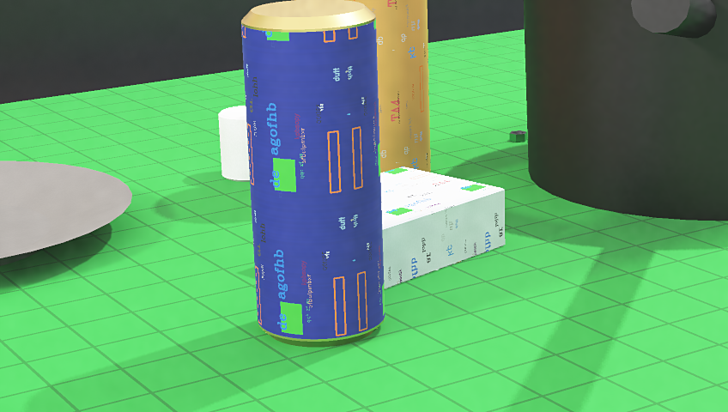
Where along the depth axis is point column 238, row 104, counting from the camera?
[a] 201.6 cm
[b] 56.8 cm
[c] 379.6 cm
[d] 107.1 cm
[d] 107.1 cm
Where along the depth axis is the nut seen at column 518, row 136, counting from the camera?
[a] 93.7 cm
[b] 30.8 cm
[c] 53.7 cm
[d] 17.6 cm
[a] 93.7 cm
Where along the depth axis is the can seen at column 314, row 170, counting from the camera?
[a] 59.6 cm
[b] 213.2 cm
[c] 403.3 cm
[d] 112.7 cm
[a] 59.6 cm
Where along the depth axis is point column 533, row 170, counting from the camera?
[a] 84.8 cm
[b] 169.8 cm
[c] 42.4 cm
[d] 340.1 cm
[a] 84.8 cm
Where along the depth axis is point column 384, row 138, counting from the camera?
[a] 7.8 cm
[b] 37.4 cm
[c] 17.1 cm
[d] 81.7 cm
[d] 81.7 cm
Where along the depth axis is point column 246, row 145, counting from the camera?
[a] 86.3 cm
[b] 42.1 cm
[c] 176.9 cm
[a] 86.3 cm
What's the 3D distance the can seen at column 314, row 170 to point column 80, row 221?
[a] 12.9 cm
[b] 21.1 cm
[b] 21.1 cm
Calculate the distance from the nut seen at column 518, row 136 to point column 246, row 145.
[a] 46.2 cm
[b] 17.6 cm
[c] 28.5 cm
[b] 17.6 cm
